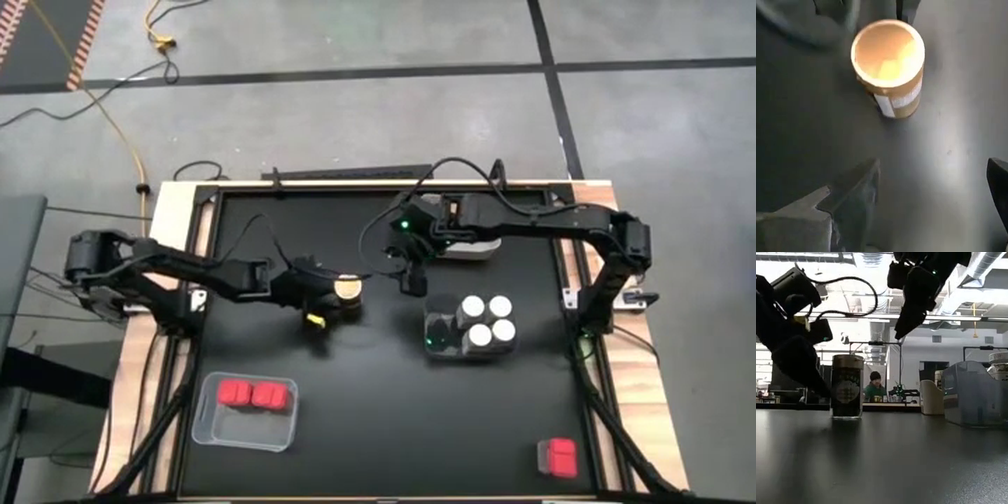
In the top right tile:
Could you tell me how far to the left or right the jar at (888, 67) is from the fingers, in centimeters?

left by 3.2 cm

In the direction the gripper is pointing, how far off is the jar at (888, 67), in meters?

~0.097 m

